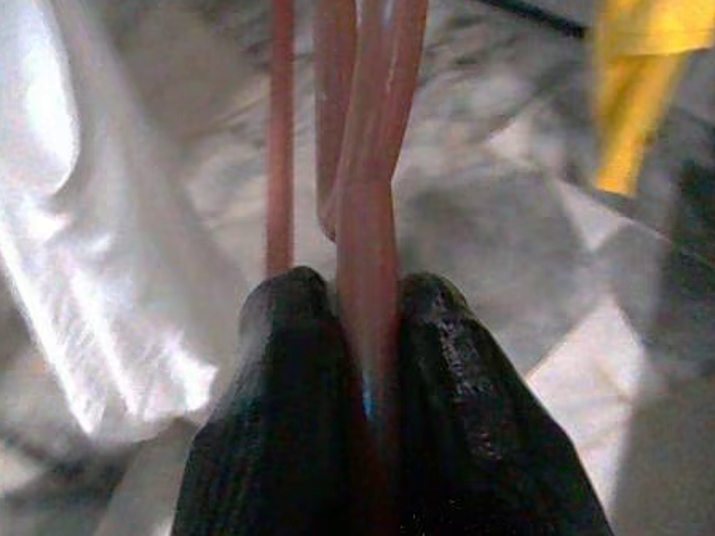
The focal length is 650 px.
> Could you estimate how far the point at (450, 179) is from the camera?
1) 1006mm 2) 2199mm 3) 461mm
1) 1006mm
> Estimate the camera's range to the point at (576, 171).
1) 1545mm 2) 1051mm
2) 1051mm
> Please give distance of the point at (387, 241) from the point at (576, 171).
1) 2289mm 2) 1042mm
2) 1042mm
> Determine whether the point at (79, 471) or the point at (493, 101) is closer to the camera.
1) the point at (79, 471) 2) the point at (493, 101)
1) the point at (79, 471)
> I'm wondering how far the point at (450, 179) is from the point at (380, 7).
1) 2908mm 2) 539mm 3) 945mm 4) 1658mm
3) 945mm
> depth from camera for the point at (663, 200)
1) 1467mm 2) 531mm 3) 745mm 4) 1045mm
4) 1045mm
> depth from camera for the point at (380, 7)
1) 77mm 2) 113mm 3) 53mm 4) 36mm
1) 77mm
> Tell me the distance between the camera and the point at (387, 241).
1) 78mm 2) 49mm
1) 78mm
